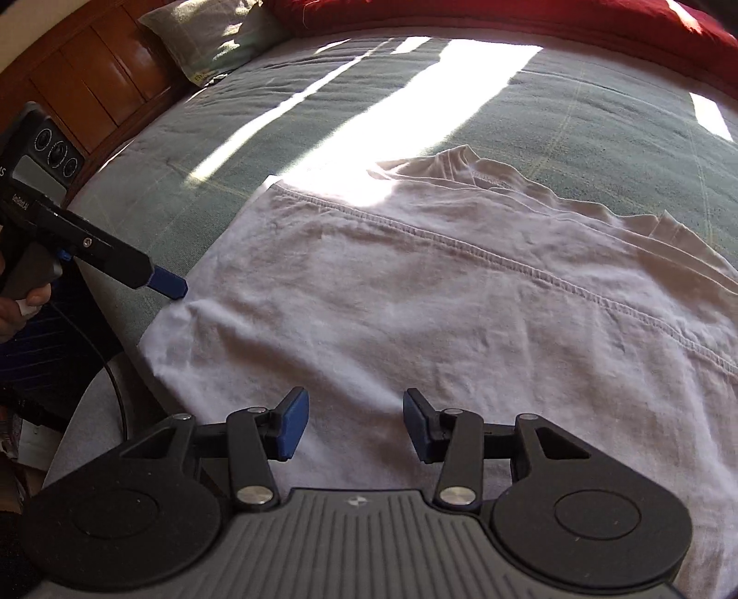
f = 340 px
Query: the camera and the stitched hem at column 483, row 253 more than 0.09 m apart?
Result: Yes.
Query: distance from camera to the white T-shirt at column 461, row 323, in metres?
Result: 0.18 m.
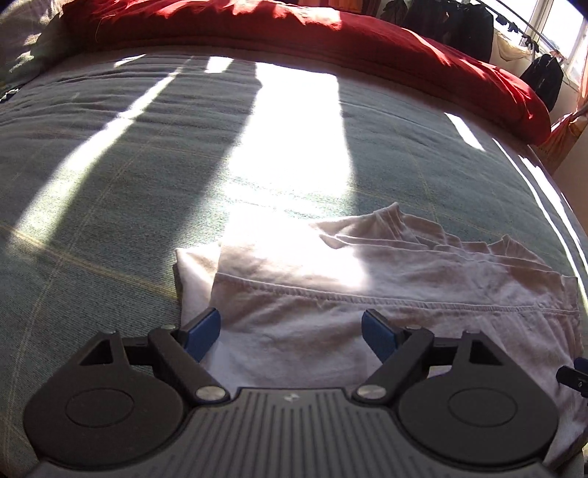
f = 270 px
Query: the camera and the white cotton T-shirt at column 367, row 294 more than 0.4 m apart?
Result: No.
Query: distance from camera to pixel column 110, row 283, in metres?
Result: 0.16 m.
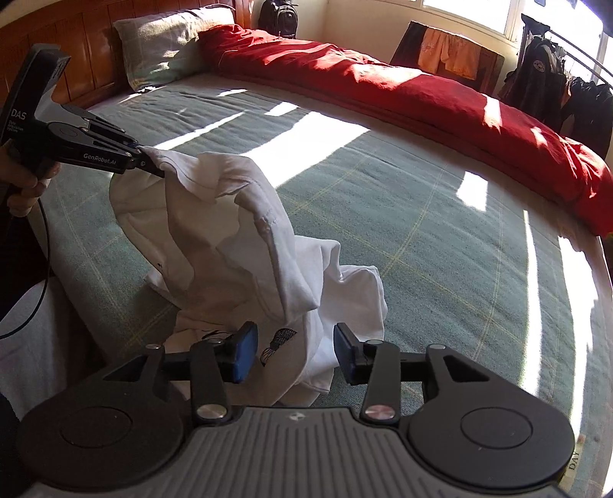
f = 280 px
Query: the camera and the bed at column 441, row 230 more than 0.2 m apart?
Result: Yes.
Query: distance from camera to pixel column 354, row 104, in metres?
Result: 0.77 m.
